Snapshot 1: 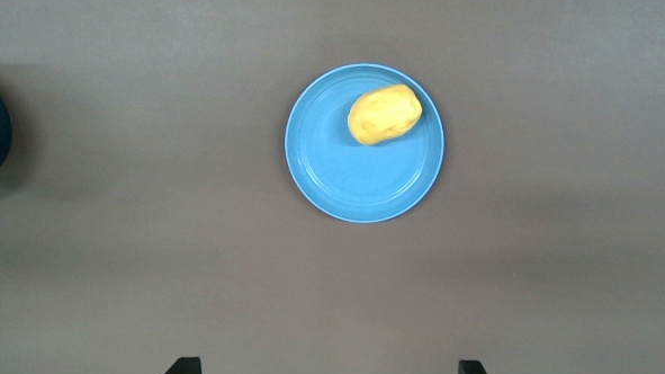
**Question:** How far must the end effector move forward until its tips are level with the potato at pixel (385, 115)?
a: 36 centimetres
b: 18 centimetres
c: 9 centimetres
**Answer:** a

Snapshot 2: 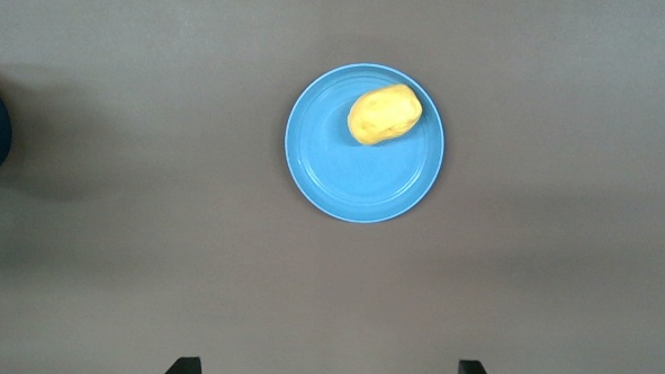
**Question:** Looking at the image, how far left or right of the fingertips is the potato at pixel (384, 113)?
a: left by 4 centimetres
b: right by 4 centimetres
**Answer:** b

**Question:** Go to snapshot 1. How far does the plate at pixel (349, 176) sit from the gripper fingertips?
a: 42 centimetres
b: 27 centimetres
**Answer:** a

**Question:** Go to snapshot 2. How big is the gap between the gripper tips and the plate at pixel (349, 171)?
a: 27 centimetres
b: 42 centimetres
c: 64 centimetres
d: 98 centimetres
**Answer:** b

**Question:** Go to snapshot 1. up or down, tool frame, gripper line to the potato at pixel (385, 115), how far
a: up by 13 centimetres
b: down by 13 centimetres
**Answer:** a

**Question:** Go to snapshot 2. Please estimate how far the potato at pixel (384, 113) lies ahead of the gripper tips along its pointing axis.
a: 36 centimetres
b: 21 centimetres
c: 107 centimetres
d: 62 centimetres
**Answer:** a

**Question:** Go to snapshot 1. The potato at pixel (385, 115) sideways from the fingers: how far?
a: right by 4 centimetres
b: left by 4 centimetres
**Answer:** a

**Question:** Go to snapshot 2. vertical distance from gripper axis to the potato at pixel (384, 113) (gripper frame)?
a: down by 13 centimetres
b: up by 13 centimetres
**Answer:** b

